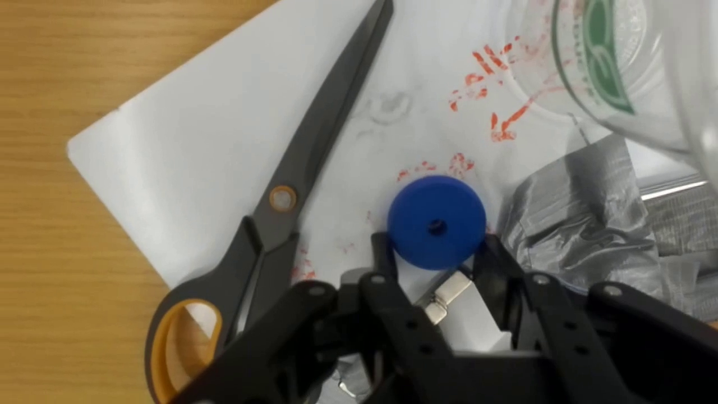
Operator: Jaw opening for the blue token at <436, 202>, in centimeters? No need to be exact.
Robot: 4cm
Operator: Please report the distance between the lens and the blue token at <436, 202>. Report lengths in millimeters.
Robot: 153mm
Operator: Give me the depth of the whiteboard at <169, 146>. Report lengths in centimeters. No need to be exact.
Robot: 16cm
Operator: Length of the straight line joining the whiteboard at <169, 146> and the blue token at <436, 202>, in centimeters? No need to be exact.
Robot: 11cm
